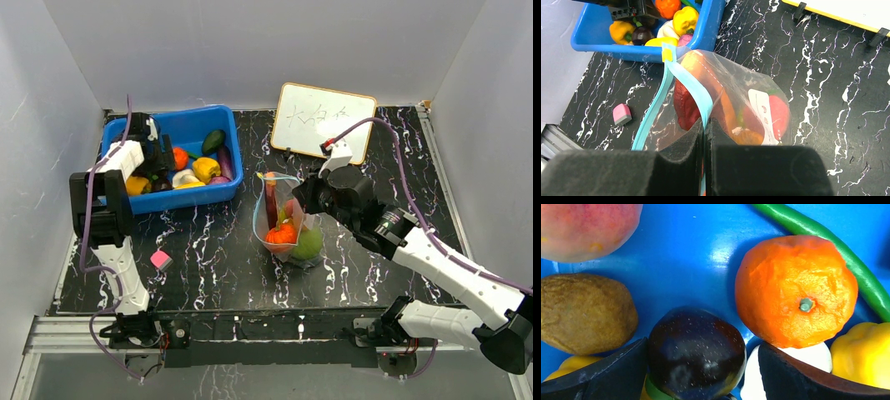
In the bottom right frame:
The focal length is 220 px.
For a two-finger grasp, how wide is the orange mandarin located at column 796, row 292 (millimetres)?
65 millimetres, roughly.
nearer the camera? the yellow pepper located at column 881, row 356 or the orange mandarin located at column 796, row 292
The nearer one is the orange mandarin.
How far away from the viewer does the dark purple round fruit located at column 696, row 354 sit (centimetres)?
Maybe 11.4 centimetres.
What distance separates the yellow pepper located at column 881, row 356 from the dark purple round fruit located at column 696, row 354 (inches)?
4.7 inches or so.
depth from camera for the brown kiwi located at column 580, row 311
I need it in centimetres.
About 12.2 centimetres from the camera.
